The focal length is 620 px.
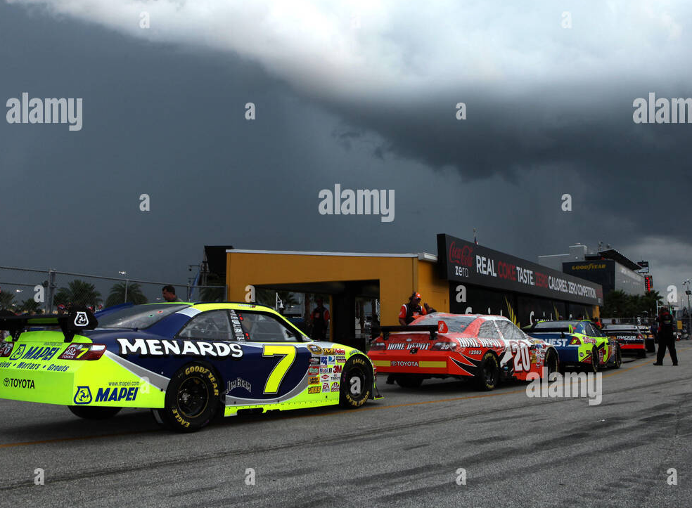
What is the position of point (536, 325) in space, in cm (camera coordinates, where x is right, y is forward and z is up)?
(491, 1591, -184)

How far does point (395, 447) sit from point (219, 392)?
2041 mm

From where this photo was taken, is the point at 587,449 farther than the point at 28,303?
No

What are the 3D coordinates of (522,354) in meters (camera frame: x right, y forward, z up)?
(3.43, 12.04, -1.95)

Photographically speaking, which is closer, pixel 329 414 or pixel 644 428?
pixel 644 428

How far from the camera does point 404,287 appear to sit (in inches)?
826

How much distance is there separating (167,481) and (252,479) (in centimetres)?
58

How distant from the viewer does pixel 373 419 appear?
7.41 meters

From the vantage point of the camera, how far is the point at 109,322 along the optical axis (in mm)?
6354

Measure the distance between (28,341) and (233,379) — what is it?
2059 mm

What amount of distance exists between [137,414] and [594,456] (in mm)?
5510

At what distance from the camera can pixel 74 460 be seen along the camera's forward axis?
16.5 ft

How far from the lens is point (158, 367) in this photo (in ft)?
19.9

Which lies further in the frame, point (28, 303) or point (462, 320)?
point (28, 303)

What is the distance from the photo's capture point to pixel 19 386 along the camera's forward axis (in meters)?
5.78

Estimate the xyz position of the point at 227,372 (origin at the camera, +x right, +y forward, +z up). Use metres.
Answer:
(-1.27, 6.71, -1.27)

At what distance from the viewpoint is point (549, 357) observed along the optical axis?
1306 cm

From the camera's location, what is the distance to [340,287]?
2633 cm

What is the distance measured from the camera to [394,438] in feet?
20.2

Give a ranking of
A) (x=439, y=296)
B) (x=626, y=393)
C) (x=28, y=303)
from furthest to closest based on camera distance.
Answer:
1. (x=439, y=296)
2. (x=28, y=303)
3. (x=626, y=393)

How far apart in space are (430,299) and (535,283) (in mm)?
11439

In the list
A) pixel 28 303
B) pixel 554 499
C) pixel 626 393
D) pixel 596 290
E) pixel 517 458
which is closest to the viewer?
pixel 554 499

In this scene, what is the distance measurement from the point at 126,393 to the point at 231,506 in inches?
97.6
